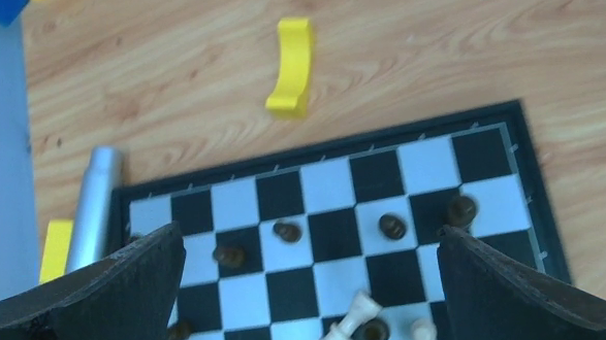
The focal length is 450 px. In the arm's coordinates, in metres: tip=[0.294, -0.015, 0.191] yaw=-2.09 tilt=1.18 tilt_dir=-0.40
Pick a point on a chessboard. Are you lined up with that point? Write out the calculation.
Chessboard: at (268, 301)
Where the gripper would land if lowered straight down: (376, 271)
Offset right in the image: about -0.075 m
Offset up in the image: about -0.020 m
Image right, in the arm's axes = (cos(yaw), sin(yaw)) = (cos(-2.09), sin(-2.09)) = (-0.496, -0.868)
Image up, in the arm's axes = (-sin(yaw), cos(yaw)) = (0.868, -0.496)
Move = offset right * image right + offset up * image up = -0.075 * (-0.496, -0.868) + (-0.020) * (0.868, -0.496) = (0.020, 0.075) m
Target = tip + move = (0.294, -0.015) + (0.020, 0.075) = (0.314, 0.060) m
Distance to move = sqrt(0.020^2 + 0.075^2) = 0.078 m
Lined up (within 0.02 m)? 0.078 >= 0.02, so no
